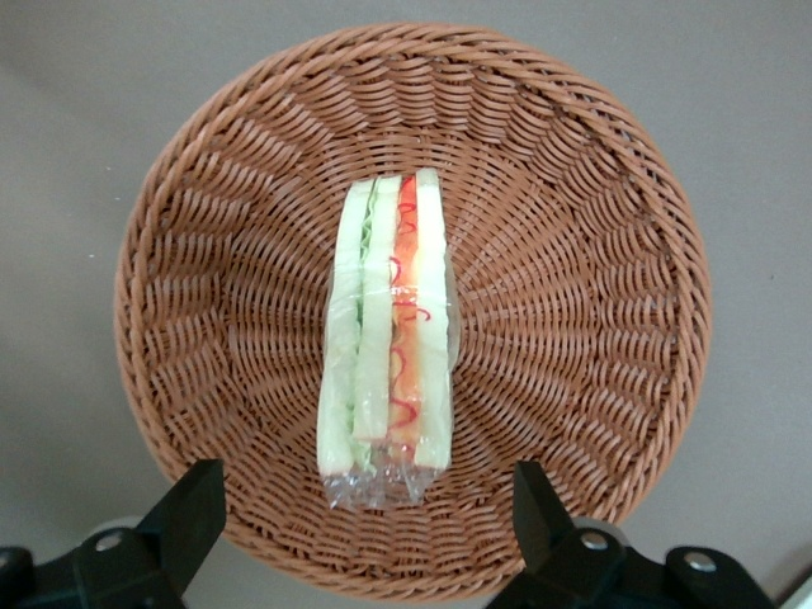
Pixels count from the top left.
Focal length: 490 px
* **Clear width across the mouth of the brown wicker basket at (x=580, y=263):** 27.1 centimeters
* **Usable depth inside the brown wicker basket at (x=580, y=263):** 4.4 centimeters
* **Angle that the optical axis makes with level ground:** 80°
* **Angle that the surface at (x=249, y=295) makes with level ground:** 5°
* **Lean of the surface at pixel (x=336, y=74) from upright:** 27°
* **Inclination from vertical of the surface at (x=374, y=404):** 45°
